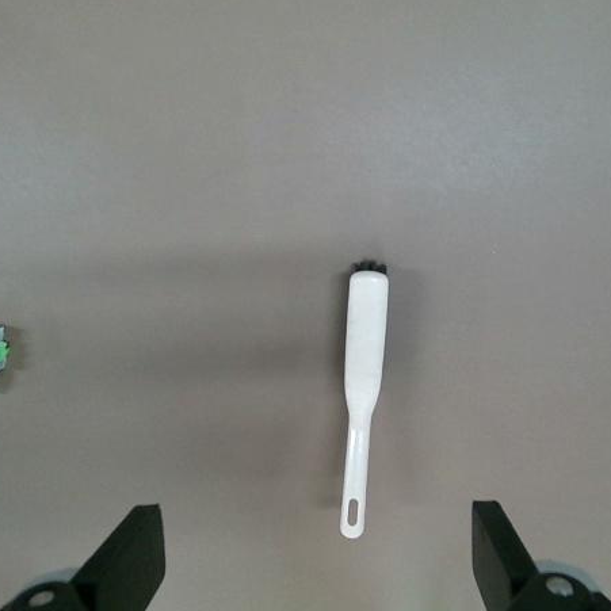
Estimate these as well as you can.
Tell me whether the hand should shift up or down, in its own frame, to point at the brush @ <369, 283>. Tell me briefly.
Go up.
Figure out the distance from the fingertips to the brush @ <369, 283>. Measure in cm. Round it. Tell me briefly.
37cm from the fingertips.
